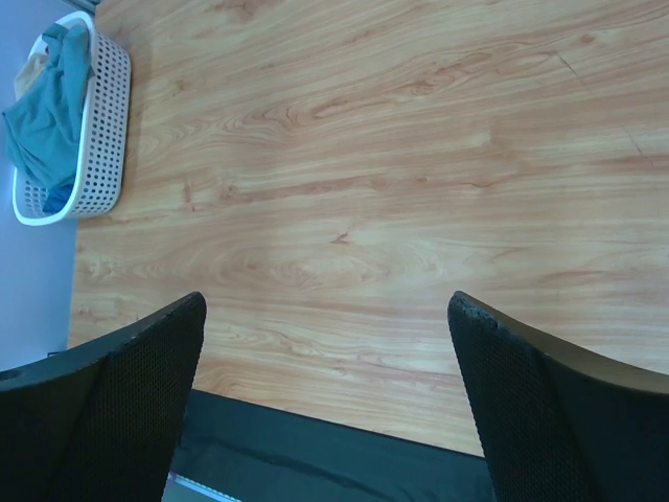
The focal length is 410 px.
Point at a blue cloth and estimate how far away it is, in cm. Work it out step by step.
Position in the image: (43, 120)
Edge pixels: (33, 182), (58, 25)
Span in the image = √((58 − 33)² + (182 − 25)²) = 159 px
True span ≈ 26.6 cm
Distance = focal length × true span / span in the image = 410 × 26.6 / 159 = 68.6 cm
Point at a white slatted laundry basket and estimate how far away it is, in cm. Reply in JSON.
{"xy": [96, 190], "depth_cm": 64.9}
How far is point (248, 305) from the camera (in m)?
0.524
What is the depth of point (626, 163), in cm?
32.2
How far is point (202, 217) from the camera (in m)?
0.586
